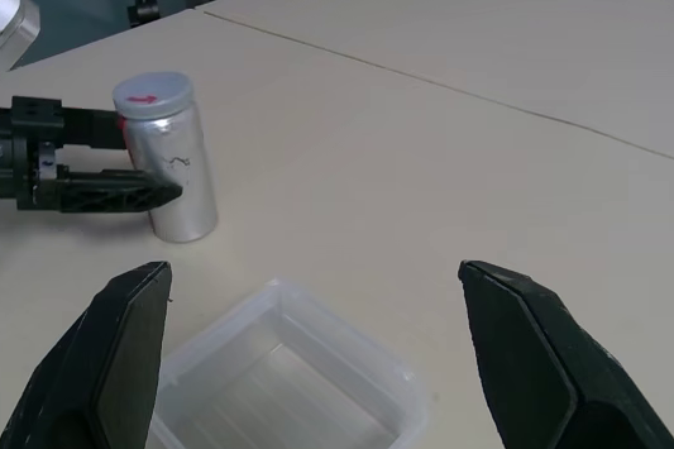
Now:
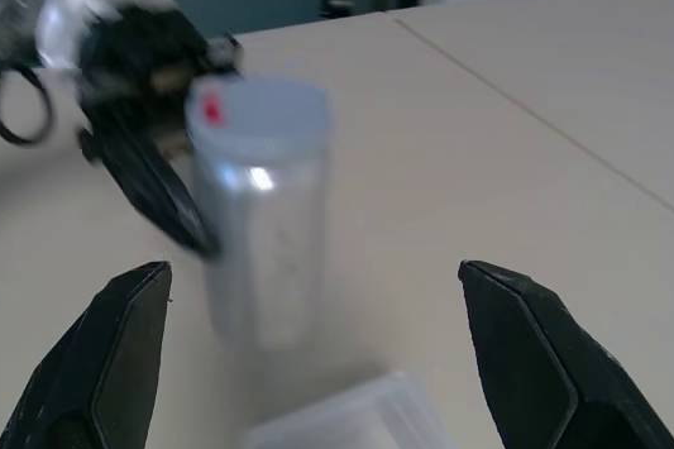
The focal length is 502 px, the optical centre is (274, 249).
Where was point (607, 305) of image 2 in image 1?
[453, 181]
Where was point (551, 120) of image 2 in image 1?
[366, 56]
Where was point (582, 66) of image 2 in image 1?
[379, 11]
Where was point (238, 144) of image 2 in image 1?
moved
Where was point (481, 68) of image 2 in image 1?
[294, 32]
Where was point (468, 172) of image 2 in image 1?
[305, 113]
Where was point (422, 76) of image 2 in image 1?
[243, 50]
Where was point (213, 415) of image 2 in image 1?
hidden
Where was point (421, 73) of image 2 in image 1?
[241, 48]
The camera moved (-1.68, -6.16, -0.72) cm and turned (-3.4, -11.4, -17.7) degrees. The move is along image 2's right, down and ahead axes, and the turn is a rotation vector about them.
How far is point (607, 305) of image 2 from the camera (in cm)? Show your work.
In image 1: (453, 181)
Lens distortion: small
Without the rotation = (453, 181) rotated by (3.4, 11.4, 17.7) degrees = (595, 223)
Shift in y = 223 − 305 = -82 px
Pixels from centre = 223 − 249 = -26 px
Depth = (focal length × move down − pixels from centre × move ahead) ÷ shift = (502 × (-6.16) − (-26) × (-0.72)) ÷ (-82) = (-3092.32 − 18.72) ÷ (-82) = -3111.04 ÷ (-82) = 37.9 cm
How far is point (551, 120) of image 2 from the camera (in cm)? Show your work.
In image 1: (366, 56)
Lens distortion: small
Without the rotation = (366, 56) rotated by (3.4, 11.4, 17.7) degrees = (543, 63)
Shift in y = 63 − 120 = -57 px
Pixels from centre = 63 − 249 = -186 px
Depth = (focal length × move down − pixels from centre × move ahead) ÷ shift = (502 × (-6.16) − (-186) × (-0.72)) ÷ (-57) = (-3092.32 − 133.92) ÷ (-57) = -3226.24 ÷ (-57) = 56.6 cm
